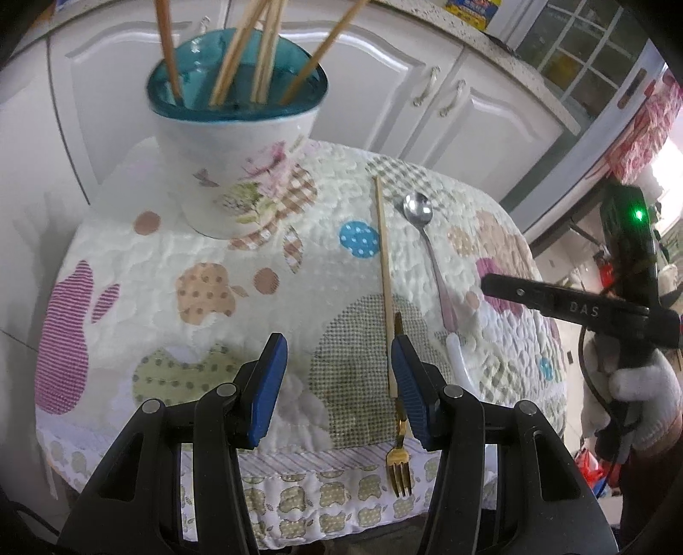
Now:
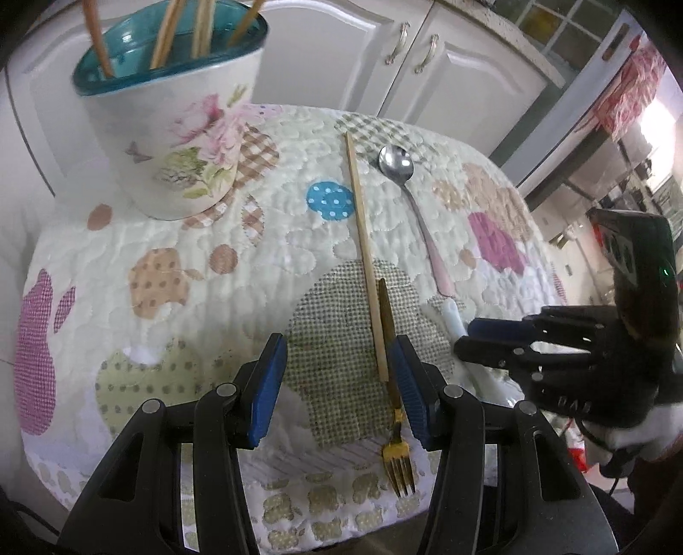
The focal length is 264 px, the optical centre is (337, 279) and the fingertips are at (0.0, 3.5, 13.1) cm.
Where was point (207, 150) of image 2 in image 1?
[266, 186]
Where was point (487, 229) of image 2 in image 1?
[492, 274]
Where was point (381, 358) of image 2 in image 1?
[392, 377]
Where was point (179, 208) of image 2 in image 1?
[230, 230]
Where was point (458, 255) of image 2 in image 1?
[464, 296]
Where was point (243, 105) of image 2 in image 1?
[300, 150]
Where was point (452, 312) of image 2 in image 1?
[455, 345]
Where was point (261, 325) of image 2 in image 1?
[295, 341]
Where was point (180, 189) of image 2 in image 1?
[235, 214]
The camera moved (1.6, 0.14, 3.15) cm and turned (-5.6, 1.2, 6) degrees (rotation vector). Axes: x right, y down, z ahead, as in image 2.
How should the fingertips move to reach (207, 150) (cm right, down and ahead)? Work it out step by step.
In image 1: (266, 186)
Lens distortion: too large to triangulate
Estimated depth ~ 12.3 cm
Right of the camera ~ -7.4 cm
Down from the camera ~ -7.3 cm
Offset = (right, down, depth) - fingertips = (-7.4, -7.3, 12.3) - (0.0, 3.5, 13.1) = (-7.4, -10.8, -0.8) cm
Is that point where the fingertips would close? no
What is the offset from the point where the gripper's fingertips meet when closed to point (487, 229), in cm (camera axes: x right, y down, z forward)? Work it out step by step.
In image 1: (492, 274)
Lens distortion: too large to triangulate
Estimated depth ~ 25.2 cm
Right of the camera ~ 16.4 cm
Down from the camera ~ -5.4 cm
Offset = (right, down, depth) - fingertips = (16.4, -5.4, 25.2) - (0.0, 3.5, 13.1) = (16.4, -8.9, 12.1) cm
Is that point where the fingertips would close? no
